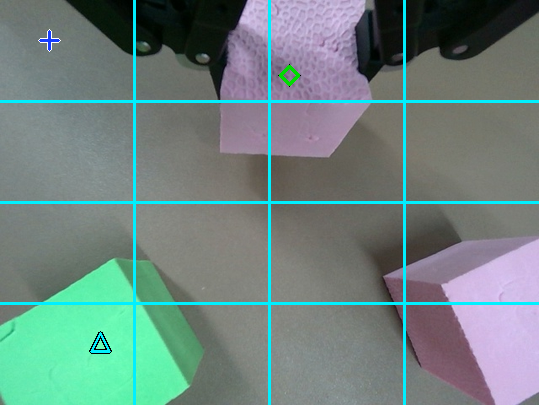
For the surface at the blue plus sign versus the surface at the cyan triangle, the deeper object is the surface at the blue plus sign.
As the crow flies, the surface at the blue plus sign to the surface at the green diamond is 0.190 meters.
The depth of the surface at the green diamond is 0.124 meters.
